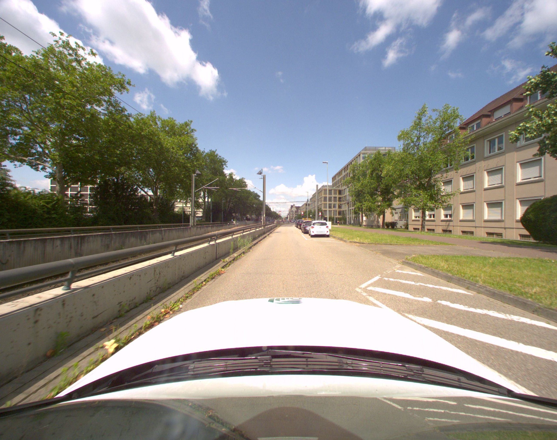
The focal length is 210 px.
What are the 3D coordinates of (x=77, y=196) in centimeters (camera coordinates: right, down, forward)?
(-2097, -220, 2128)

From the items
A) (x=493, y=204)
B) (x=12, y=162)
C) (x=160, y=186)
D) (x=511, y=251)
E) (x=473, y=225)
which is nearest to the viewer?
(x=511, y=251)

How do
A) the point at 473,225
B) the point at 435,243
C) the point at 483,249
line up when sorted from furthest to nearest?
the point at 473,225 > the point at 435,243 > the point at 483,249

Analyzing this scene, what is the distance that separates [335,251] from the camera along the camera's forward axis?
33.3ft

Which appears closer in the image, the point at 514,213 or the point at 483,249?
the point at 483,249

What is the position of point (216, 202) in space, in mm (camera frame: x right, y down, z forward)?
(-20191, -4748, 63456)

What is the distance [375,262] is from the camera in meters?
7.39

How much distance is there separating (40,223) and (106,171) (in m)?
7.56

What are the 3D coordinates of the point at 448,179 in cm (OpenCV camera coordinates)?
(2351, -557, 2956)

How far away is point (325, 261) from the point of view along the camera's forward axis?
768cm

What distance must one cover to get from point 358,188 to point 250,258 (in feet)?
133

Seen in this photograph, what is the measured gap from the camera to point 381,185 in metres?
34.5

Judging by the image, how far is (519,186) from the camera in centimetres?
2054

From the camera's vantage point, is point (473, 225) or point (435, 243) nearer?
point (435, 243)

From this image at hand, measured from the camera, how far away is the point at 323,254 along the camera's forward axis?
938cm

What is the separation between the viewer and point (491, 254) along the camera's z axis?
930cm

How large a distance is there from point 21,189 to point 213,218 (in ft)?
149

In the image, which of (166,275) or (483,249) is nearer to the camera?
(166,275)

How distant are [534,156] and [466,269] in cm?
1001

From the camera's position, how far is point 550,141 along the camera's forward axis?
373 inches

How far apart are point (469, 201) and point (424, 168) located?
24.5 feet

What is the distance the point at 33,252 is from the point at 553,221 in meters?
29.0

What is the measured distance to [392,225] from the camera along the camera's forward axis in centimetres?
4202
